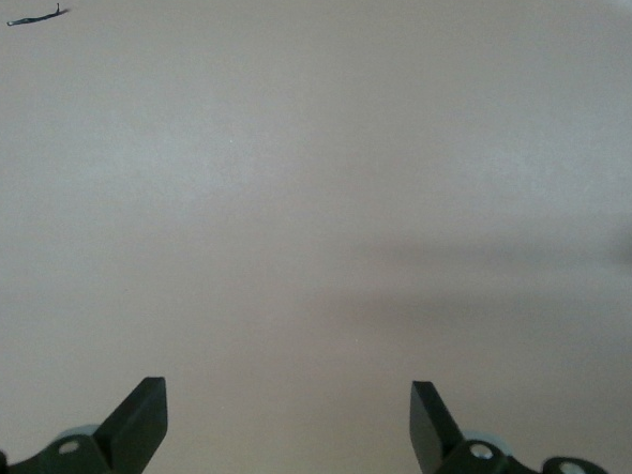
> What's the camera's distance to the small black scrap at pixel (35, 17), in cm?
58.3 centimetres
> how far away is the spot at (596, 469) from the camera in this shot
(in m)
0.095 metres
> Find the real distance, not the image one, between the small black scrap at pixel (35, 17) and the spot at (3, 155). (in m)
0.199 metres
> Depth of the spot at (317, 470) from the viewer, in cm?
65.1 centimetres
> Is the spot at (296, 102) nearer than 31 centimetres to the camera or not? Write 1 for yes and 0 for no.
0
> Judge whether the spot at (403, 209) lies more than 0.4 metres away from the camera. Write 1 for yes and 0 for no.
1
